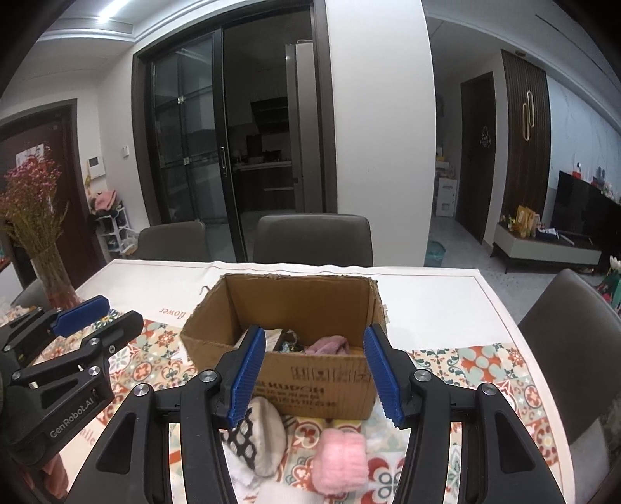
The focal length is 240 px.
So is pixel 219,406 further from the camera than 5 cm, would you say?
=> yes
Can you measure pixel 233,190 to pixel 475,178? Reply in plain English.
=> Going straight from pixel 233,190 to pixel 475,178 covers 285.3 cm.
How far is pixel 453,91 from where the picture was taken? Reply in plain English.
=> Pixel 453,91 is at a depth of 238.8 cm.
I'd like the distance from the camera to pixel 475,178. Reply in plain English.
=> Measured from the camera, pixel 475,178 is 242.2 cm away.
